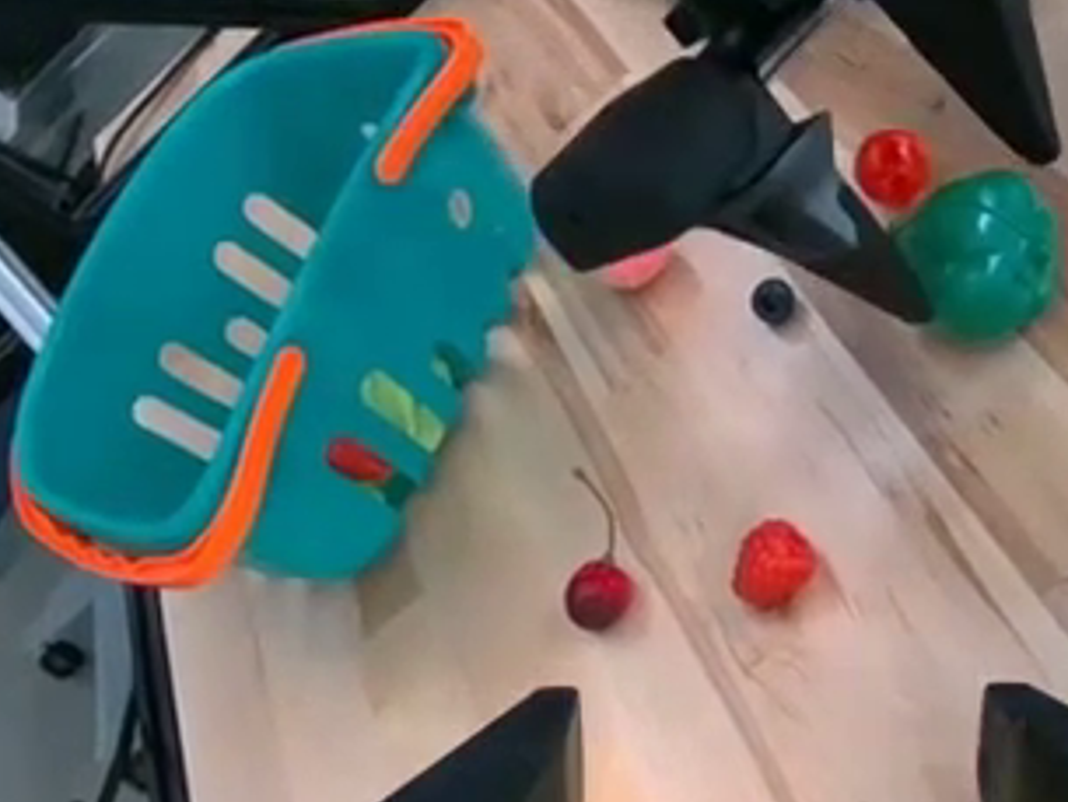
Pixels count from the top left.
To fit around the green toy pepper at (982, 243), the fingers should spread 0.04 m.
Looking through the camera, the red toy strawberry at (779, 558) is about 0.34 m away.
